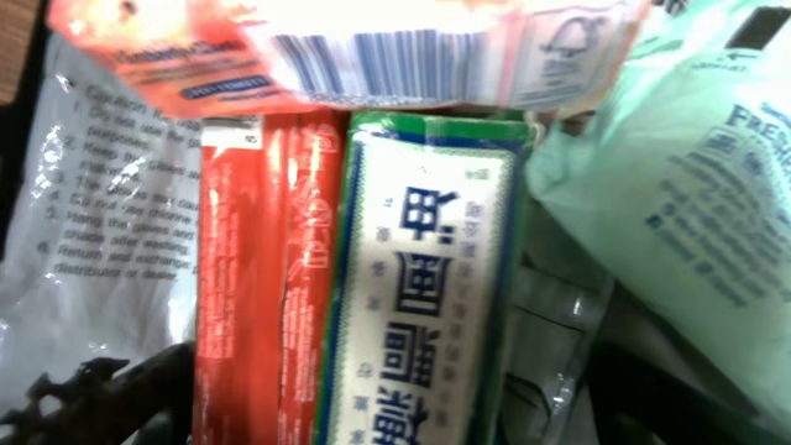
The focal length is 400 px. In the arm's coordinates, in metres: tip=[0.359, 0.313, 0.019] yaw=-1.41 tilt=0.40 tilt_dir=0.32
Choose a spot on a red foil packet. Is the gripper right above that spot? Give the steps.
Red foil packet: at (258, 284)
Spot straight below the gripper: (392, 365)
Offset right in the image ≈ -0.024 m
Offset up in the image ≈ 0.023 m
Image right, in the arm's axes = (cos(yaw), sin(yaw)) = (cos(-1.41), sin(-1.41)) = (0.160, -0.987)
Image up, in the arm's axes = (-sin(yaw), cos(yaw)) = (0.987, 0.160)
Move = offset right × image right + offset up × image up = -0.024 × (0.160, -0.987) + 0.023 × (0.987, 0.160) = (0.019, 0.027) m
Goal = tip + move = (0.359, 0.313) + (0.019, 0.027) = (0.378, 0.340) m
Distance to move = √(0.019² + 0.027²) = 0.033 m
Lined up (within 0.02 m)? 0.033 ≥ 0.02, so no
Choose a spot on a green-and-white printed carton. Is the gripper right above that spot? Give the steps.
Green-and-white printed carton: at (420, 284)
Spot straight below the gripper: (392, 365)
Offset right in the image ≈ 0.007 m
Offset up in the image ≈ 0.026 m
Image right, in the arm's axes = (cos(yaw), sin(yaw)) = (cos(-1.41), sin(-1.41)) = (0.160, -0.987)
Image up, in the arm's axes = (-sin(yaw), cos(yaw)) = (0.987, 0.160)
Move = offset right × image right + offset up × image up = 0.007 × (0.160, -0.987) + 0.026 × (0.987, 0.160) = (0.027, -0.003) m
Goal = tip + move = (0.359, 0.313) + (0.027, -0.003) = (0.386, 0.310) m
Distance to move = √(0.027² + (-0.003)²) = 0.027 m
Lined up (within 0.02 m)? 0.027 ≥ 0.02, so no
